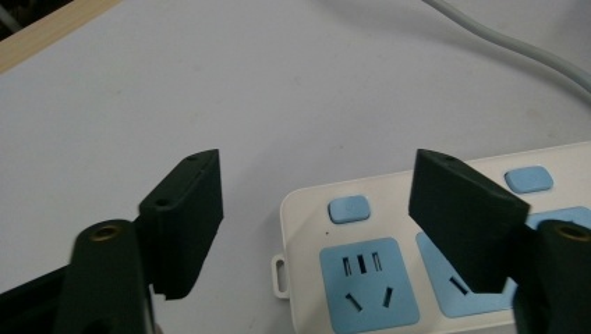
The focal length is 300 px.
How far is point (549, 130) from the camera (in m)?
0.185
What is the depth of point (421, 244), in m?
0.129
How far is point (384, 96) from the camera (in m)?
0.208
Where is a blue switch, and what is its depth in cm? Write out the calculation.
Position in the image: (349, 209)
Edge pixels: (329, 212), (368, 206)
Span in pixels = √((368 - 329)² + (212 - 206)²) = 39 px
Physical span ≈ 1.8 cm
Distance from the camera = focal length × physical span / span in pixels = 300 × 1.8 / 39 = 13.8 cm
